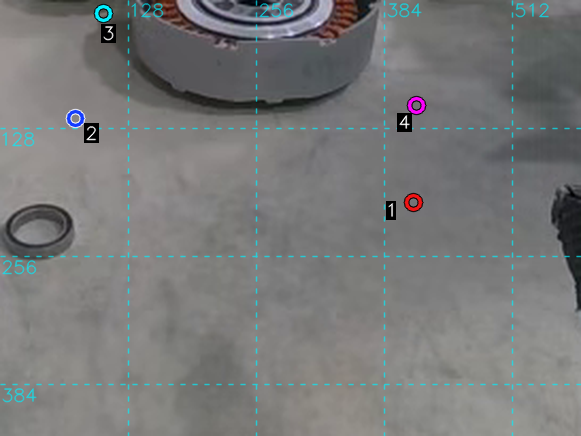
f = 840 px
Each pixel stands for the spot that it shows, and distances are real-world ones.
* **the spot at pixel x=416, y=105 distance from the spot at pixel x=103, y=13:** 12.8 cm
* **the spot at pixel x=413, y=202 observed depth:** 24.7 cm
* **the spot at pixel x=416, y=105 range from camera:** 28.7 cm
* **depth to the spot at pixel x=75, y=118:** 26.8 cm
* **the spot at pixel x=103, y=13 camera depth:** 32.1 cm
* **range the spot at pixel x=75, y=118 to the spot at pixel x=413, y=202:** 11.1 cm
